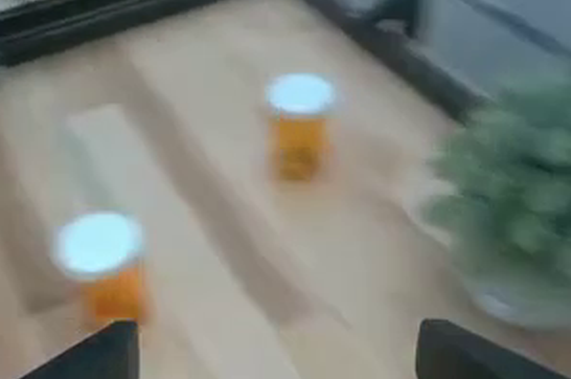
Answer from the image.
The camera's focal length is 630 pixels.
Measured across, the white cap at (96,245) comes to 4.8 cm.
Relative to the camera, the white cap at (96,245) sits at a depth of 34.3 cm.
